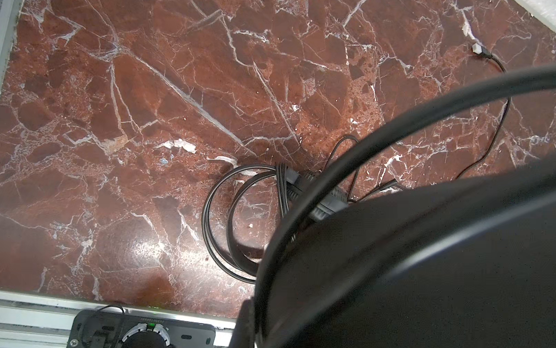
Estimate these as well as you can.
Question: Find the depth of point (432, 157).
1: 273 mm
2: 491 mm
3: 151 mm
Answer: 2

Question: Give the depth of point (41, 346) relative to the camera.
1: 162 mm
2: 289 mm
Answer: 2

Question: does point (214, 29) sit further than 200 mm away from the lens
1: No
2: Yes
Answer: 2

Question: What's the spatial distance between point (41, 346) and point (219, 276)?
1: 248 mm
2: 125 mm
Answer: 1

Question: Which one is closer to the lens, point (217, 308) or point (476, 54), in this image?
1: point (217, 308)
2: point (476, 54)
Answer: 1

